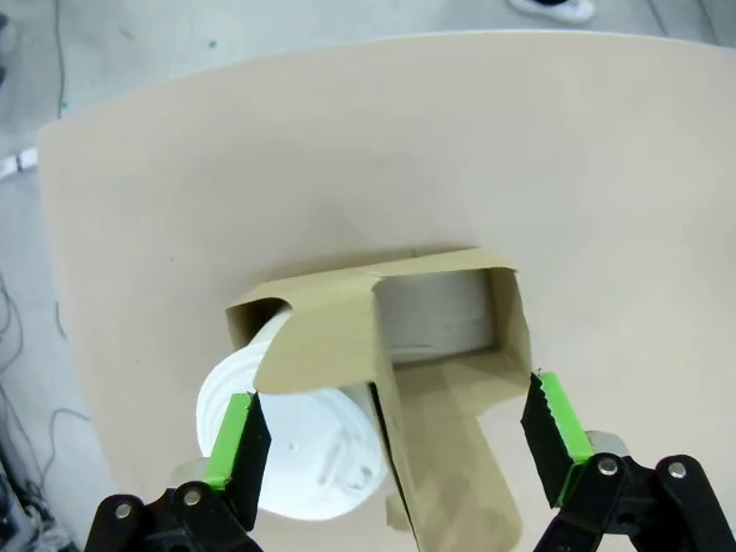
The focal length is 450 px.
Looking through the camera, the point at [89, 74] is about 1207 millimetres away.
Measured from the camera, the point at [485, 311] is 359 millimetres away.
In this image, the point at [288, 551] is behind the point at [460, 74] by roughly 60 millimetres.
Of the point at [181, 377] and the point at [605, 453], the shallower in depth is the point at [605, 453].
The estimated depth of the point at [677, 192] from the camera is 345 millimetres.
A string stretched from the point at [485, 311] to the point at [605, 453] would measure 272 millimetres.
